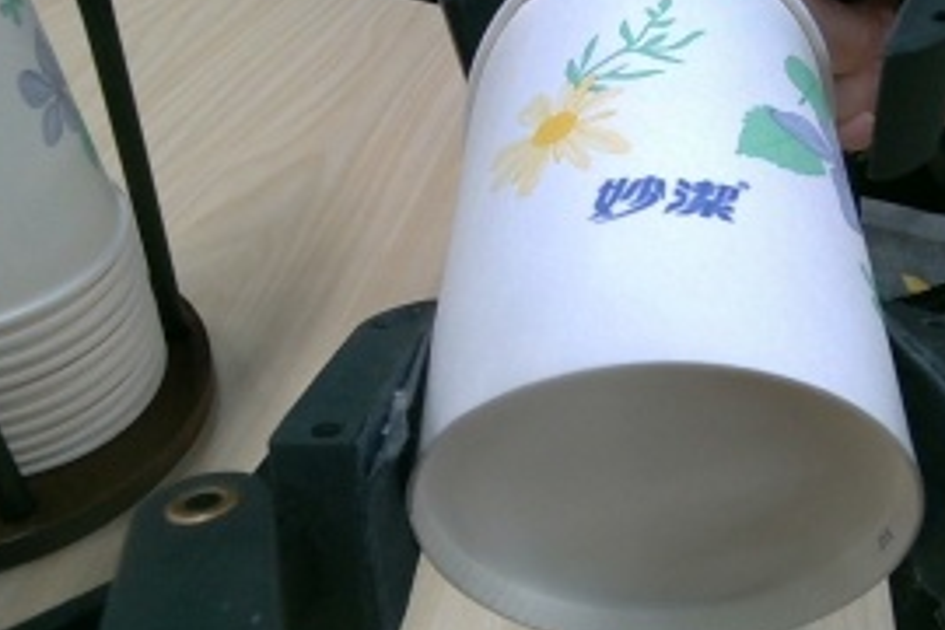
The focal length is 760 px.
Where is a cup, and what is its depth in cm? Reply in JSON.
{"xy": [659, 271], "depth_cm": 6.9}
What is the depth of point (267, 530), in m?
0.063
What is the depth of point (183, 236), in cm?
28.0
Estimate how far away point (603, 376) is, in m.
0.065
